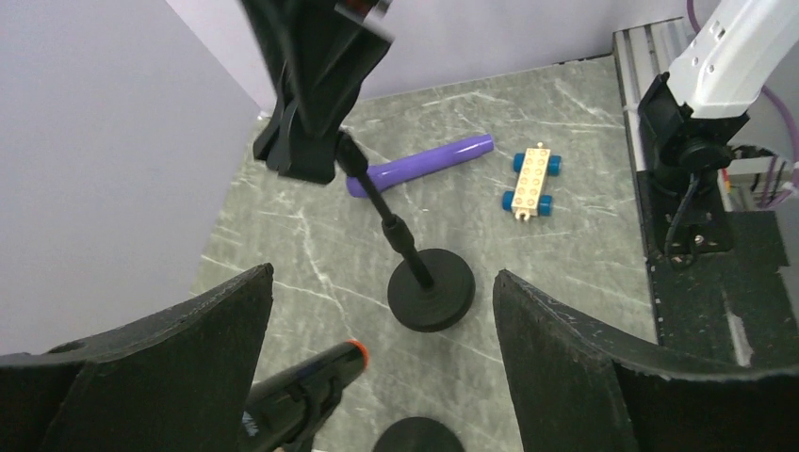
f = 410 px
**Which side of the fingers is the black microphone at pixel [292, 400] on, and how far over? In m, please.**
Roughly 0.053 m left for the black microphone at pixel [292, 400].

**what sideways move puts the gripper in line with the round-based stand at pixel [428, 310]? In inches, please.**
Close to 1.6 in right.

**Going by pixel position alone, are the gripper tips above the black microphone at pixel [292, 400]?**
Yes.

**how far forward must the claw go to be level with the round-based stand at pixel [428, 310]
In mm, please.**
About 159 mm along the axis.

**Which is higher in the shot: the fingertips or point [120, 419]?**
In the shot, the fingertips appear higher than point [120, 419].

